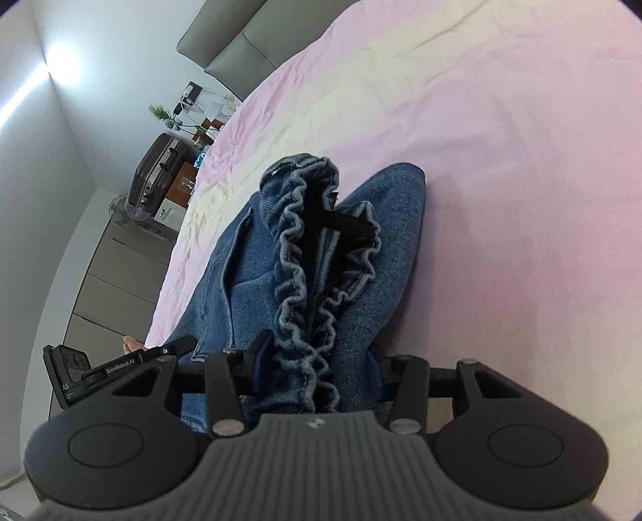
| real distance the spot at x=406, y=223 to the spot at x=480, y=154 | 8.6cm |
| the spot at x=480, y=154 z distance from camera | 17.4cm |
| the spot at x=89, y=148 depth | 183.7cm |
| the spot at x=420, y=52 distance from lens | 27.2cm |
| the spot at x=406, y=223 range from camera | 15.8cm |
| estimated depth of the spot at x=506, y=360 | 11.9cm |
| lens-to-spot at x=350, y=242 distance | 14.6cm |
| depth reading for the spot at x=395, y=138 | 25.9cm |
